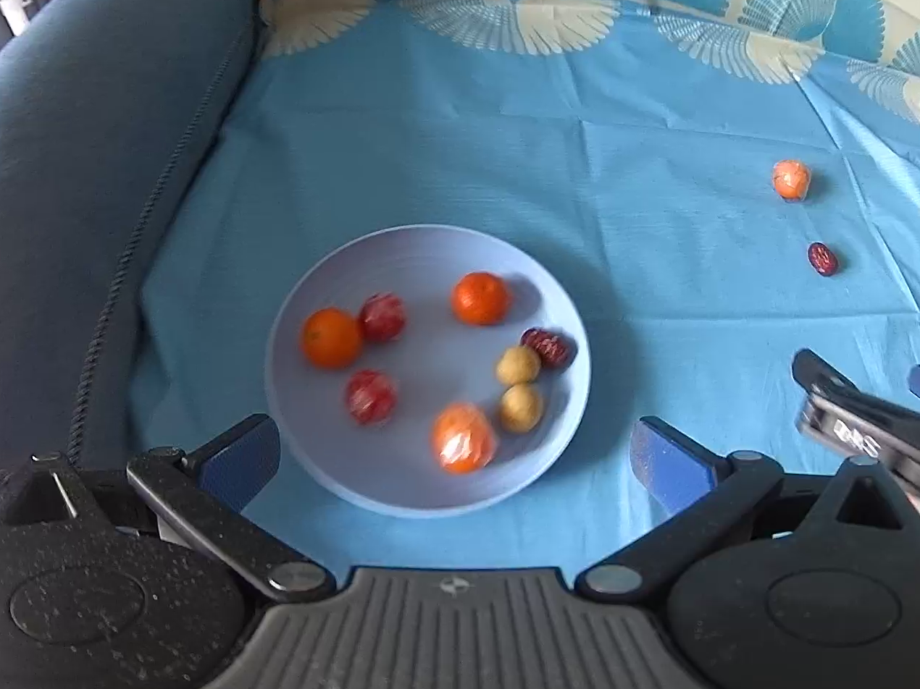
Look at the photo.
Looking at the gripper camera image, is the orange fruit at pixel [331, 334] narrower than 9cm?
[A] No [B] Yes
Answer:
B
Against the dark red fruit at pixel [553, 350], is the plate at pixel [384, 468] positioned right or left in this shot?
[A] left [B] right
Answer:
A
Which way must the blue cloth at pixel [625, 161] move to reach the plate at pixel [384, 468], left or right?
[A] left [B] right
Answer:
A
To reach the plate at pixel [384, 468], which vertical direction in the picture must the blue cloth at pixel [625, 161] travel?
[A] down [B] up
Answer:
A
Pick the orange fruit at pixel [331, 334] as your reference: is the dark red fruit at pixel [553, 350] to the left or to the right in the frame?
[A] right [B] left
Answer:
A
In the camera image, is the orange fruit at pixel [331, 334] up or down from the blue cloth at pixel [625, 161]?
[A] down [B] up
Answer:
A
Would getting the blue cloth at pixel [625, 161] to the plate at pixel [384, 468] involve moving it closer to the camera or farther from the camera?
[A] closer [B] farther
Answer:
A
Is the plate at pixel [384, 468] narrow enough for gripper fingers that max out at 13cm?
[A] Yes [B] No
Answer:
B
